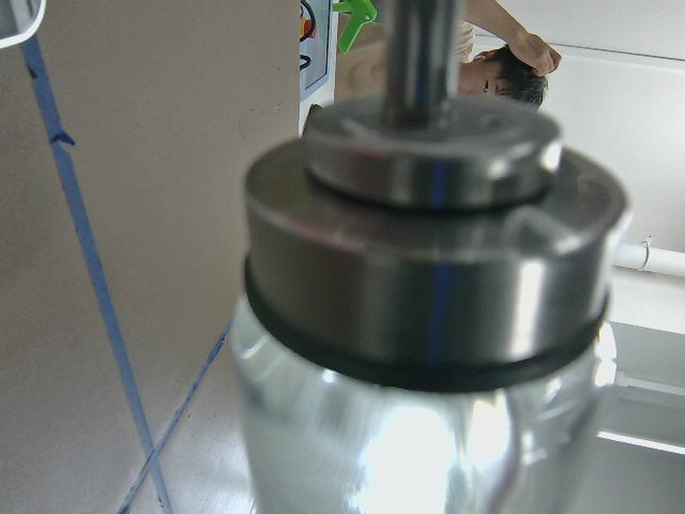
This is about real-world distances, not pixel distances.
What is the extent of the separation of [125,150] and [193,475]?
0.338 metres

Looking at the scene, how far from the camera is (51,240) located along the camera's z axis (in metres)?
0.234

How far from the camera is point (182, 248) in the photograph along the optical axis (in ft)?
1.214

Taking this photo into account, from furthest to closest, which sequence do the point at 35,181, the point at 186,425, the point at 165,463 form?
the point at 186,425 > the point at 165,463 > the point at 35,181

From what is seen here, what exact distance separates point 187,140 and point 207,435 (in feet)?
0.986

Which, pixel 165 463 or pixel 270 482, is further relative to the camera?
pixel 165 463

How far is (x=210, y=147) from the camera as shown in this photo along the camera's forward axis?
38.7 cm

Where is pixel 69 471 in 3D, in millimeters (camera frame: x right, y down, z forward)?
(-155, 122, 279)

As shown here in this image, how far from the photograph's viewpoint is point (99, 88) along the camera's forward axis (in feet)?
0.811

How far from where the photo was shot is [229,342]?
1.695ft

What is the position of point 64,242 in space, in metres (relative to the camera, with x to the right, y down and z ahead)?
(-0.137, -0.006, 0.243)

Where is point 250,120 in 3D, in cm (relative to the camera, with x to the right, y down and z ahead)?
(-8.7, -12.6, 46.2)

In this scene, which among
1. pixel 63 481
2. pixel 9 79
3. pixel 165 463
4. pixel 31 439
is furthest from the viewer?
pixel 165 463

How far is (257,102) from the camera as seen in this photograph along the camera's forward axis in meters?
0.469

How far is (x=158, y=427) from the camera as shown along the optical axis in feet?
1.261

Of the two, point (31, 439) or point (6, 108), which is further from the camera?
point (31, 439)

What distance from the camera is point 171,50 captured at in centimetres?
30.8

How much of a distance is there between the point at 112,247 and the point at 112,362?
7.4cm

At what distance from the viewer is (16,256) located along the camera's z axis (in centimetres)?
21.4

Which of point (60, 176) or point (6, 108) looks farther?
point (60, 176)

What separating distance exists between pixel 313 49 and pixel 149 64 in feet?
2.195

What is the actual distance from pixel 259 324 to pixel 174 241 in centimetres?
10.5

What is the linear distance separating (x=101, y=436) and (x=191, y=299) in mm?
125
